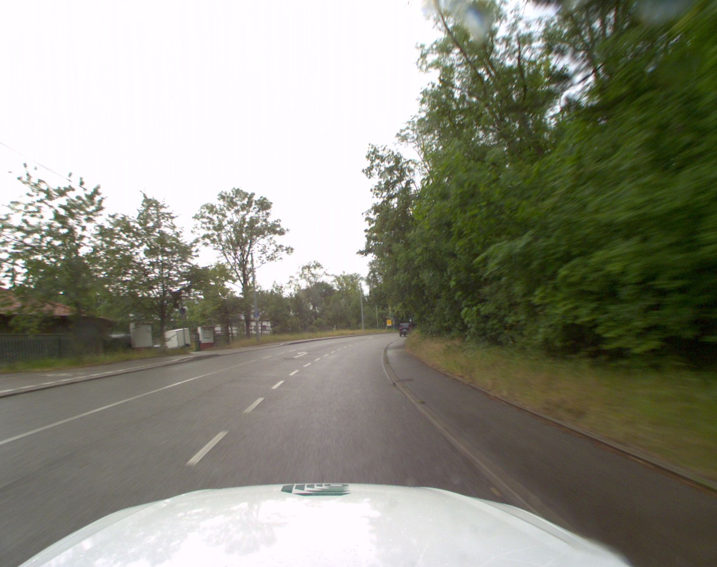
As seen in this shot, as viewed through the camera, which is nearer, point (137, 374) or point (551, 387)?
point (551, 387)

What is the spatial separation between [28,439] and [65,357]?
17201 mm

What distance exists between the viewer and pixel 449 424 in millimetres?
6005

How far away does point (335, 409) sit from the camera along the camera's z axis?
7434 mm

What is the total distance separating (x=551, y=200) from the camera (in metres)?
6.33

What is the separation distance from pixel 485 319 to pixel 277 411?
912 centimetres

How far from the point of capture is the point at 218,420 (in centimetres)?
643

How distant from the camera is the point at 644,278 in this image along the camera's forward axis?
6.66 meters

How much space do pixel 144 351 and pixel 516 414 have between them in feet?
66.5

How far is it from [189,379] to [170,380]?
21.5 inches

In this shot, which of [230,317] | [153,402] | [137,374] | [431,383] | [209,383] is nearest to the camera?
[153,402]

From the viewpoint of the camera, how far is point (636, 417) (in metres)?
5.05

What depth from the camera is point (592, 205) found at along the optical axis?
6766 millimetres

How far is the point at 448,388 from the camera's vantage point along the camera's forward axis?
29.6 feet

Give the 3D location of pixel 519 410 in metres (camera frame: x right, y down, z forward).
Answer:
(2.41, 1.94, 6.48)

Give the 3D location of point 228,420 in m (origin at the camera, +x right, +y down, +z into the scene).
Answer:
(-2.18, 2.23, 6.46)

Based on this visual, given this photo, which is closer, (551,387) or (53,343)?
(551,387)

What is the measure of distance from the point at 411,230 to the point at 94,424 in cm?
1025

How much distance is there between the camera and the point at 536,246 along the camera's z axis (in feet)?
28.6

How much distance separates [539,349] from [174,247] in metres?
19.1

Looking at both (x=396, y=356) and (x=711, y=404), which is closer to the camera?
(x=711, y=404)

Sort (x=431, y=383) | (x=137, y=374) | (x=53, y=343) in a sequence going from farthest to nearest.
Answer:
(x=53, y=343), (x=137, y=374), (x=431, y=383)

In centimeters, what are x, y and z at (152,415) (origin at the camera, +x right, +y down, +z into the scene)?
(-363, 227, 667)
